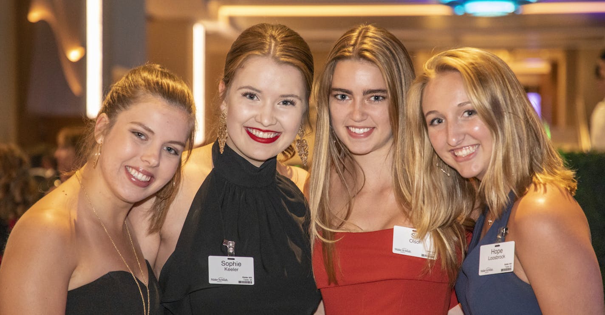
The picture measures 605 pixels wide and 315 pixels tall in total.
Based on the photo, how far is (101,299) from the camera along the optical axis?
1.80 metres

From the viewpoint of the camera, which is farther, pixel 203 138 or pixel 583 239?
pixel 203 138

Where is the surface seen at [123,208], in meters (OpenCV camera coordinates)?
(-0.65, 0.19, 2.09)

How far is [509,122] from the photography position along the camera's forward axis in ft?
6.31

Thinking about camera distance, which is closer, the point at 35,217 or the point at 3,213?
the point at 35,217

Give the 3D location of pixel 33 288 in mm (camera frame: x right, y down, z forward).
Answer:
(-765, 373, 1627)

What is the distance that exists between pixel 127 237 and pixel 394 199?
110cm

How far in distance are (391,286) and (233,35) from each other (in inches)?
336

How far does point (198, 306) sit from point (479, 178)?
116 centimetres

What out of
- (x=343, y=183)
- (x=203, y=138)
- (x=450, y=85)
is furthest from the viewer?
(x=203, y=138)

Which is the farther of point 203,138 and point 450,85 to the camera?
point 203,138

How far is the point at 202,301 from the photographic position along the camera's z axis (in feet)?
7.06

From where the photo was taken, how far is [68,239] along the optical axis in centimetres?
173

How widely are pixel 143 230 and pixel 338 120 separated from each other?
907 millimetres

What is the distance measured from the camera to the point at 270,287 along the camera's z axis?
2.20 meters

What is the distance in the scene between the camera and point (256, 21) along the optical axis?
991cm

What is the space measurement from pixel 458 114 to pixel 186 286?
3.88 ft

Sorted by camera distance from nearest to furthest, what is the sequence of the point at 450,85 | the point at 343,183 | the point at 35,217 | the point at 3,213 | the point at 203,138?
the point at 35,217 < the point at 450,85 < the point at 343,183 < the point at 3,213 < the point at 203,138

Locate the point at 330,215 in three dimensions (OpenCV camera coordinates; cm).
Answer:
(12, 25, 246)

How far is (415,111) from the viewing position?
2.28m

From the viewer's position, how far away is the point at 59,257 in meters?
1.68

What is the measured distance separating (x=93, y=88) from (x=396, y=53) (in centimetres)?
511

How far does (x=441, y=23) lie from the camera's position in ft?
33.2
